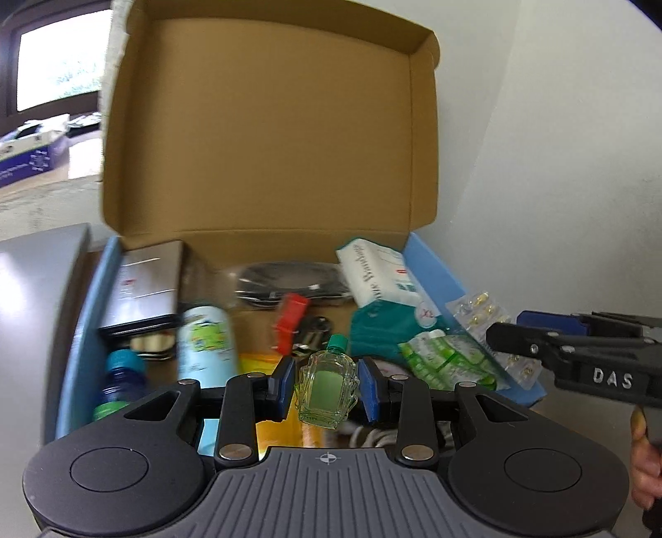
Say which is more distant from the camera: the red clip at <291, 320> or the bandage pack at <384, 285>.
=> The bandage pack
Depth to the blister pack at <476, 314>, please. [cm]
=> Roughly 19.8 centimeters
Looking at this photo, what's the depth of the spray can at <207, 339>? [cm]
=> Roughly 19.0 centimeters
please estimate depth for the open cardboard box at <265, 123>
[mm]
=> Roughly 265 millimeters
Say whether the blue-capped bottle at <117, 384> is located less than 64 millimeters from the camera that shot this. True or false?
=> False
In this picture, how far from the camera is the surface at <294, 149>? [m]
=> Roughly 0.282 meters
